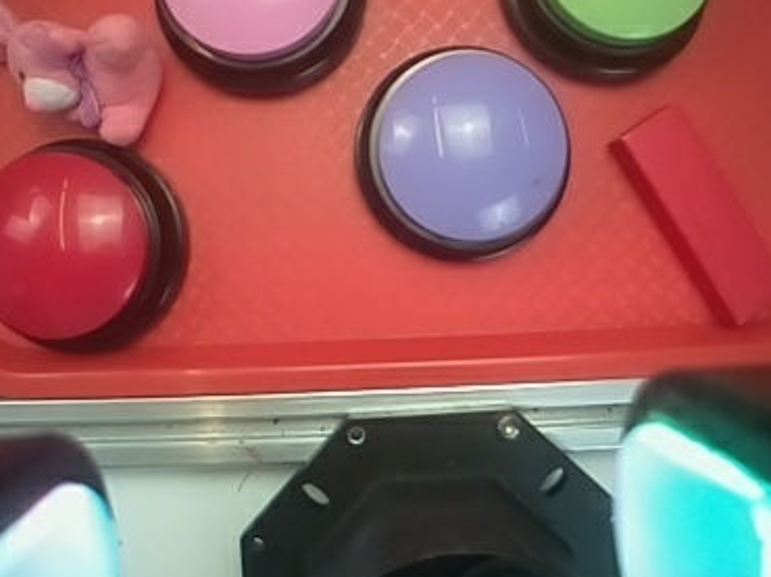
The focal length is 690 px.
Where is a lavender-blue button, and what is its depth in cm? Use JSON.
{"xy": [471, 148], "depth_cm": 25.6}
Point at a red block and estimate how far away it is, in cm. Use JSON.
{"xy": [699, 213], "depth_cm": 27.9}
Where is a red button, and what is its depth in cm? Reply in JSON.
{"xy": [63, 244], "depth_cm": 25.1}
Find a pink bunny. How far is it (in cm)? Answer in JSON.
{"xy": [82, 73], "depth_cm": 25.9}
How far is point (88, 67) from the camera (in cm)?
25.6
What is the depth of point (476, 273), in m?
0.284
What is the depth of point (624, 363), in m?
0.274
